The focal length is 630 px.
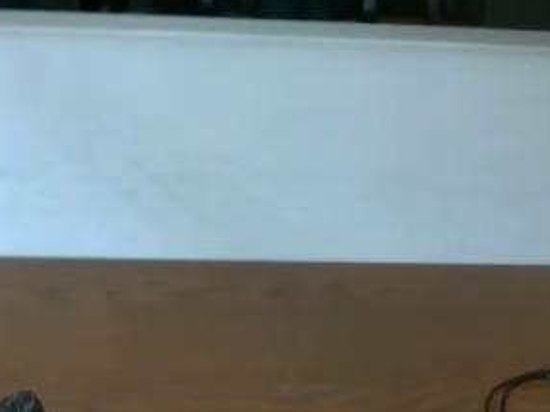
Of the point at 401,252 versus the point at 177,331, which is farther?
the point at 401,252

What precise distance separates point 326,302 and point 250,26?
40.9 cm

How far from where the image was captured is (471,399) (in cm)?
72.2

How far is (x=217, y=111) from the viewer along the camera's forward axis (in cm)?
95.3

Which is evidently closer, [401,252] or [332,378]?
[332,378]

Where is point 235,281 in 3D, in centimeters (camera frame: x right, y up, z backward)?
(-5.7, -11.4, -96.7)

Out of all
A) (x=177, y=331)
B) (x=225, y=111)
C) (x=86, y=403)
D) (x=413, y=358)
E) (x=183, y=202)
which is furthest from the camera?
(x=183, y=202)

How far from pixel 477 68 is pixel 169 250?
1.850 feet

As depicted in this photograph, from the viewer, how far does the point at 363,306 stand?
2.956ft

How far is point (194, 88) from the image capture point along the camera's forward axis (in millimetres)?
940

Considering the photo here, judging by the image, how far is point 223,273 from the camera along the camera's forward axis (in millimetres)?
984

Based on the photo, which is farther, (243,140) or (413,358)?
(243,140)

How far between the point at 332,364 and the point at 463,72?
466 mm

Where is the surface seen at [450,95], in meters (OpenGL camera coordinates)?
(0.265, 0.166, -0.926)

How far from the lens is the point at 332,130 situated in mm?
956

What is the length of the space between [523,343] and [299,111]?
0.462m

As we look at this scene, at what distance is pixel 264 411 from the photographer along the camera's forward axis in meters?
0.720

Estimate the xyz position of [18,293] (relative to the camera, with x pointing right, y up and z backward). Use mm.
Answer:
(-363, -125, -945)

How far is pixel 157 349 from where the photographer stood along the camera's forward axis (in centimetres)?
82.3

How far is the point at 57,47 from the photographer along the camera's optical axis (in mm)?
927

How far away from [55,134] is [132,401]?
17.30 inches

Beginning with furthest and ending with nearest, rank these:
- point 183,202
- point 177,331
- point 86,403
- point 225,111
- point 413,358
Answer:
point 183,202 > point 225,111 > point 177,331 > point 413,358 > point 86,403

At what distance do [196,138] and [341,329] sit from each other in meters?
0.362
